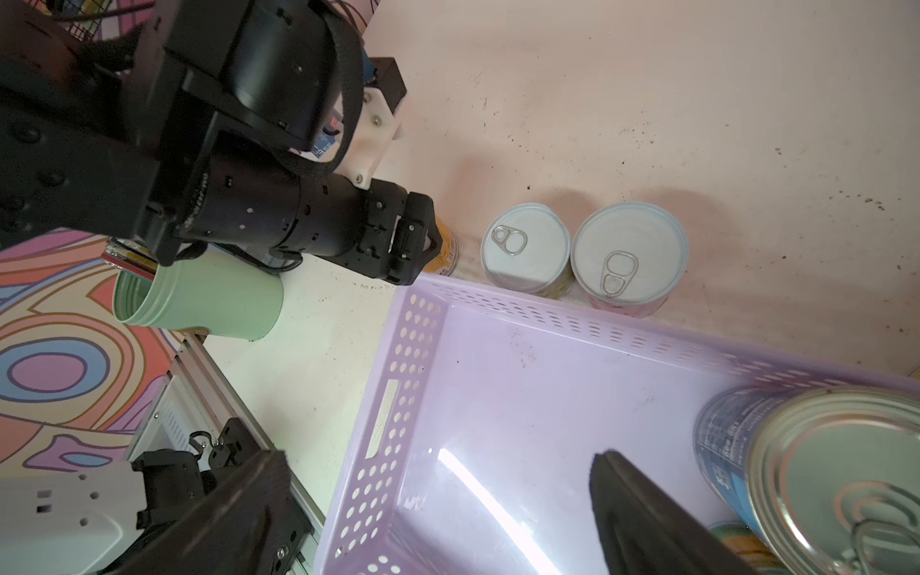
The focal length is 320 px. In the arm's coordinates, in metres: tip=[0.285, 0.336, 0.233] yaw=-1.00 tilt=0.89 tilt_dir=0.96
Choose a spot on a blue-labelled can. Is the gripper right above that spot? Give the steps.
Blue-labelled can: at (821, 473)
Spot straight below the gripper: (552, 429)
Error right in the picture: about 0.125 m
Error up in the picture: about -0.007 m
Picture right, in the arm's axes = (cos(yaw), sin(yaw)) = (cos(-1.00), sin(-1.00)) = (0.540, -0.841)
Picture up, in the arm's axes = (-sin(yaw), cos(yaw)) = (0.841, 0.540)
Move = error right * picture right + error up * picture up = 0.125 * (0.540, -0.841) + (-0.007) * (0.841, 0.540) = (0.062, -0.109) m
New position = tip + move = (0.285, 0.336) + (0.062, -0.109) = (0.347, 0.227) m
Length of the move = sqrt(0.062^2 + (-0.109)^2) = 0.125 m
Lined up (within 0.02 m)? 0.125 >= 0.02, so no
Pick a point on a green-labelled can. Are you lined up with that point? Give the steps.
Green-labelled can: at (525, 248)
Spot straight below the gripper: (552, 429)
Error right in the picture: about 0.000 m
Error up in the picture: about 0.137 m
Picture right, in the arm's axes = (cos(yaw), sin(yaw)) = (cos(-1.00), sin(-1.00)) = (0.540, -0.841)
Picture up, in the arm's axes = (-sin(yaw), cos(yaw)) = (0.841, 0.540)
Move = error right * picture right + error up * picture up = 0.000 * (0.540, -0.841) + 0.137 * (0.841, 0.540) = (0.115, 0.074) m
New position = tip + move = (0.285, 0.336) + (0.115, 0.074) = (0.400, 0.410) m
Length of the move = sqrt(0.115^2 + 0.074^2) = 0.137 m
Lined up (within 0.02 m)? 0.137 >= 0.02, so no
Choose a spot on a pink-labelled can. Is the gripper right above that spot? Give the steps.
Pink-labelled can: at (630, 258)
Spot straight below the gripper: (552, 429)
Error right in the picture: about 0.075 m
Error up in the picture: about 0.115 m
Picture right, in the arm's axes = (cos(yaw), sin(yaw)) = (cos(-1.00), sin(-1.00)) = (0.540, -0.841)
Picture up, in the arm's axes = (-sin(yaw), cos(yaw)) = (0.841, 0.540)
Move = error right * picture right + error up * picture up = 0.075 * (0.540, -0.841) + 0.115 * (0.841, 0.540) = (0.137, -0.001) m
New position = tip + move = (0.285, 0.336) + (0.137, -0.001) = (0.422, 0.335) m
Length of the move = sqrt(0.137^2 + (-0.001)^2) = 0.137 m
Lined up (within 0.02 m)? 0.137 >= 0.02, so no
